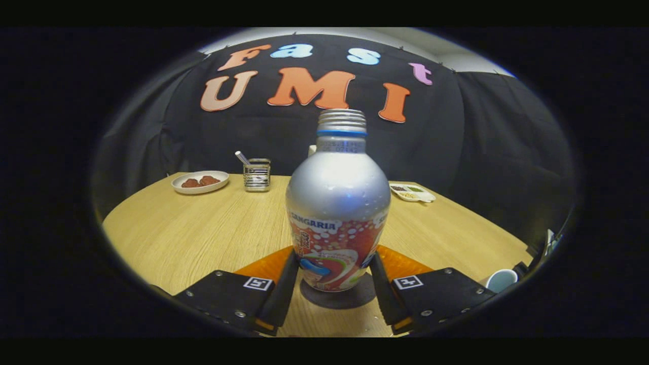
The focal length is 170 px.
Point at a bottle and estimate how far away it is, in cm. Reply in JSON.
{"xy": [338, 195], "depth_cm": 8.1}
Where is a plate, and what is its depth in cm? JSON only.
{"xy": [196, 175], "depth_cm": 45.8}
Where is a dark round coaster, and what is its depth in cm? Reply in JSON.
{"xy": [348, 299], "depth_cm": 14.5}
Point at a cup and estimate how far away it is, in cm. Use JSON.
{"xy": [255, 170], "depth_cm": 41.6}
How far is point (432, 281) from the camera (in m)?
0.064
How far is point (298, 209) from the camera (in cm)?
8.9
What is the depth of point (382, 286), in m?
0.081
